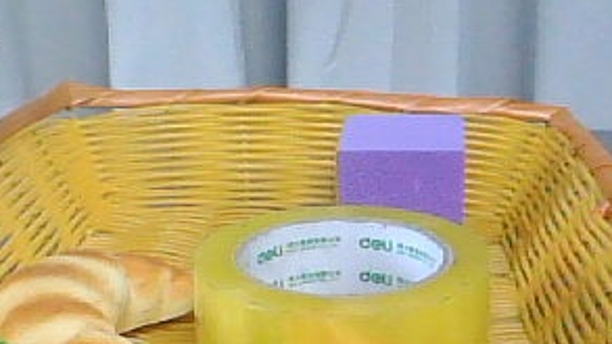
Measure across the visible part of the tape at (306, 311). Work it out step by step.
Real size ≈ 10.3 cm
Edge pixels: (194, 284), (488, 300)
Size in the image = √((488 − 194)² + (300 − 284)²) = 294 px
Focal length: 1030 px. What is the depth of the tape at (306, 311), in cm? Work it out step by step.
Distance = focal length × real size / size in the image = 1030 × 10.3 / 294 = 36.1 cm
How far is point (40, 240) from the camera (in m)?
0.471
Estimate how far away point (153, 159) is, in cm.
55.5
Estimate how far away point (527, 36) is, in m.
0.718
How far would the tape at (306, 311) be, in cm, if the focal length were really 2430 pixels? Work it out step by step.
Distance = focal length × real size / size in the image = 2430 × 10.3 / 294 = 85.1 cm
